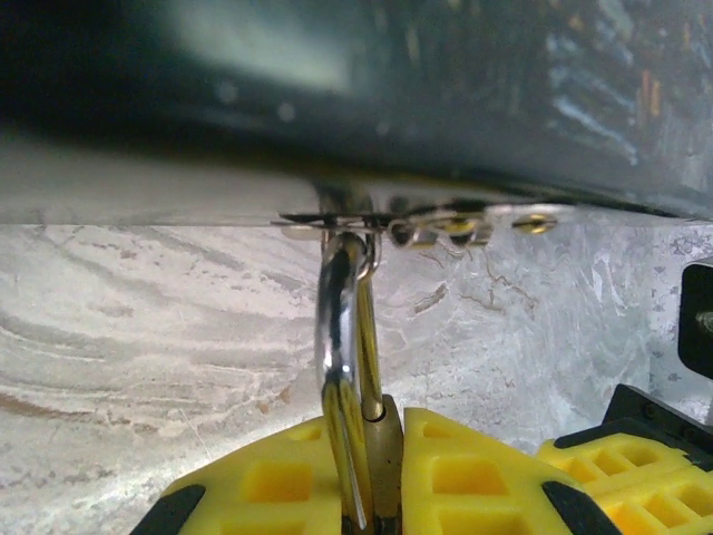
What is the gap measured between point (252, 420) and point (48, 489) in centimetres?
4.6

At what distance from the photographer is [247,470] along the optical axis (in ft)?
0.224

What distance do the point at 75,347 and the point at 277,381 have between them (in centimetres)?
5.3

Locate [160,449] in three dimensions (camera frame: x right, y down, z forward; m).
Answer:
(-0.047, 0.042, 0.100)

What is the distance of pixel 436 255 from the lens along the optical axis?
18.1 cm

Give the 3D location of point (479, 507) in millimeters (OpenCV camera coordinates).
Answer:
(16, 32, 58)

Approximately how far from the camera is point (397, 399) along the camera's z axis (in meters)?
0.164

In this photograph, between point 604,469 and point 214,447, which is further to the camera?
point 604,469

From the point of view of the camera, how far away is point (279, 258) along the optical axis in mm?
124

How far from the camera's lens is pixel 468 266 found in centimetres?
20.1

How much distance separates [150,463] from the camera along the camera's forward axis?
9.9 centimetres

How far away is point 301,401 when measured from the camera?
13.1cm

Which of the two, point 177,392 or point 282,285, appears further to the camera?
point 282,285

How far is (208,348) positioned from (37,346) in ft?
0.117

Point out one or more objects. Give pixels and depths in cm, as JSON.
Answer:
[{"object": "small brass padlock", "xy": [387, 463], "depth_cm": 7.7}]

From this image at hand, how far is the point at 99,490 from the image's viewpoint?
0.091 metres

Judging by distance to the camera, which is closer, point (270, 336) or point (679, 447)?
point (270, 336)

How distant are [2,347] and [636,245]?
520 millimetres
